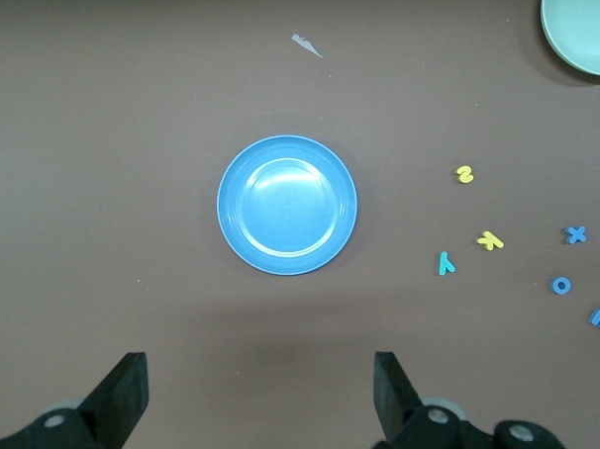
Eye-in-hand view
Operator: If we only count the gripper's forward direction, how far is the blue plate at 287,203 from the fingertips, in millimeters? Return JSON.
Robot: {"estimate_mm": 398}
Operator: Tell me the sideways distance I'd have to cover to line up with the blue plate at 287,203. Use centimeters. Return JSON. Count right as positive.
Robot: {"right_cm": 1.1}
